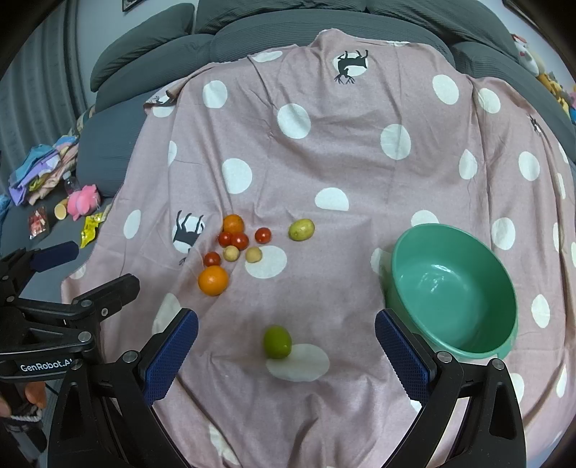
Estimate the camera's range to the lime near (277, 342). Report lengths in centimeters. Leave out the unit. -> 23.1
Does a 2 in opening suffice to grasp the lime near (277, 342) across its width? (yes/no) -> Yes
